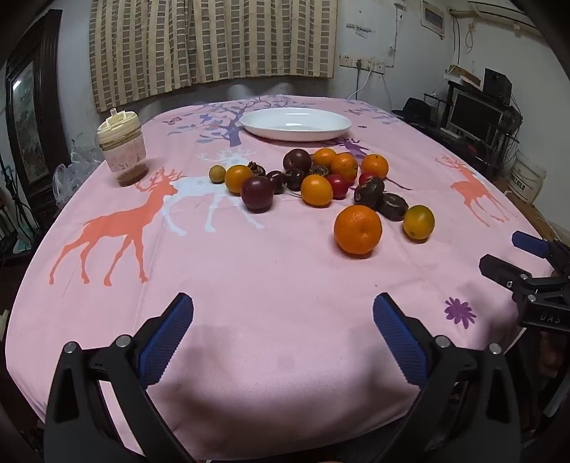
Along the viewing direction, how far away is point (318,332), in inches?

5.6in

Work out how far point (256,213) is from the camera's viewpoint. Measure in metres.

0.246m

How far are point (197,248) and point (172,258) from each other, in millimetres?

27mm

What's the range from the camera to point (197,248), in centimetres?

20.4cm

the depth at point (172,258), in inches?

7.6in

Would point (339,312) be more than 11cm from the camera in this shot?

yes

